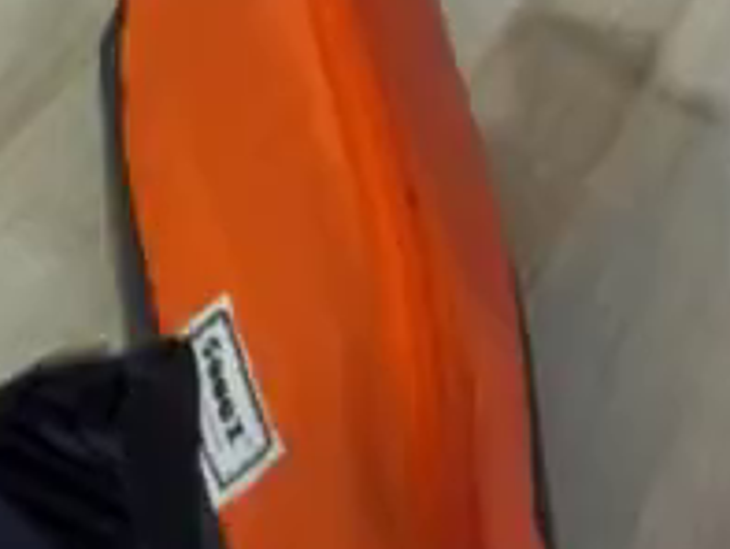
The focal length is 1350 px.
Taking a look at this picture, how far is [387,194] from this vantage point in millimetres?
224

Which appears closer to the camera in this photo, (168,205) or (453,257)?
(453,257)

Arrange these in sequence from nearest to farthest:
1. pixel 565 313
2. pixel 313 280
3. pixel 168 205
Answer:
pixel 313 280 → pixel 168 205 → pixel 565 313

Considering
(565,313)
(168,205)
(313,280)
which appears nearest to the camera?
(313,280)

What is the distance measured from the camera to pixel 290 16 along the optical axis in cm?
24.1

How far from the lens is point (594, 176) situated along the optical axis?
0.378 meters

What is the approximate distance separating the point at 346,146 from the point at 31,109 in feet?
0.515

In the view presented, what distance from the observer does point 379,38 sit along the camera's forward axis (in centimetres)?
24.3

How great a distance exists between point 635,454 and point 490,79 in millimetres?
126

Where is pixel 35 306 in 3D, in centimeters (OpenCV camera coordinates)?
(-7.9, 0.8, 31.6)

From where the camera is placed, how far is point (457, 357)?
0.735 feet

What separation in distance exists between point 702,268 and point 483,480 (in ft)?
0.504

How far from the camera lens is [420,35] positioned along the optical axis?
0.260 m

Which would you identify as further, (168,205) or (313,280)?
(168,205)

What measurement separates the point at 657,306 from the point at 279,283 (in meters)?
0.148

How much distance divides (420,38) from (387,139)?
0.038m

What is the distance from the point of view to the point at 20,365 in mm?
304

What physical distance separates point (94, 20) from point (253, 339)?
18.0cm

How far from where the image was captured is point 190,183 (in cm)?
25.2

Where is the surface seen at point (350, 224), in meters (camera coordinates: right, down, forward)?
(-0.003, -0.008, 0.223)

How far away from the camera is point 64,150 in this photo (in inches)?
13.74

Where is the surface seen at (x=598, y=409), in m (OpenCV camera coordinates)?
(0.054, 0.032, 0.327)
